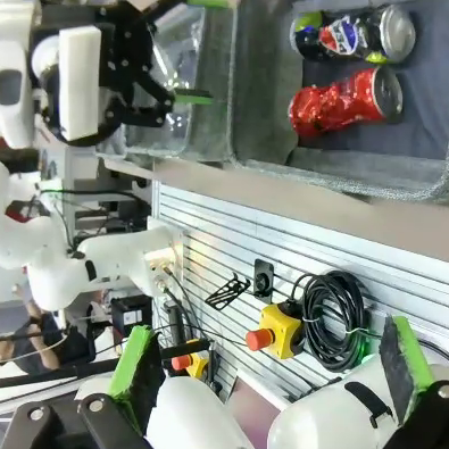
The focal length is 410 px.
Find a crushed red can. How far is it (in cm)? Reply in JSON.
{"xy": [371, 94], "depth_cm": 36.5}
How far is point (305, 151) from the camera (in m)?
0.50
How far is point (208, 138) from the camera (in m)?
0.53
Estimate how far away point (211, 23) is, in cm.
50.0
